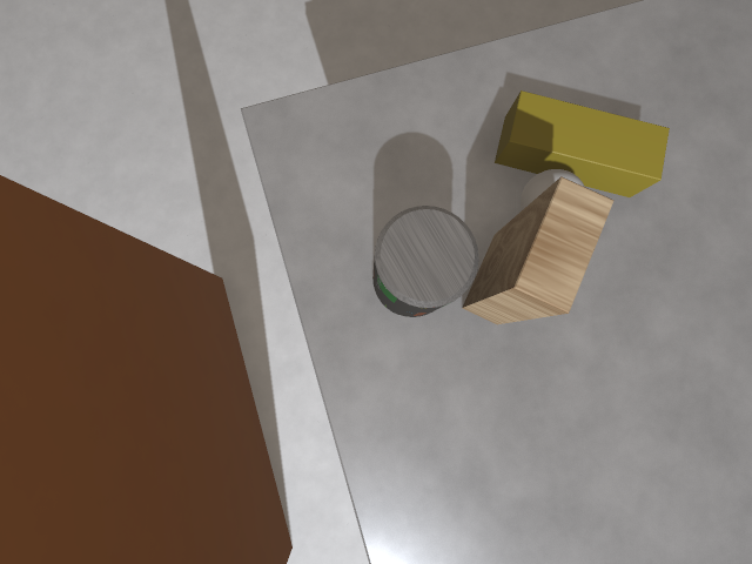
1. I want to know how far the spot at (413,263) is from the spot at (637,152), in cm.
24.8
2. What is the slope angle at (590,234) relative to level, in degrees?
0
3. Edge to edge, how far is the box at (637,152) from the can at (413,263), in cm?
10.8
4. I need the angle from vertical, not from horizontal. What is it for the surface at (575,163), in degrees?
2
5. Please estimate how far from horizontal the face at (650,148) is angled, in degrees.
0
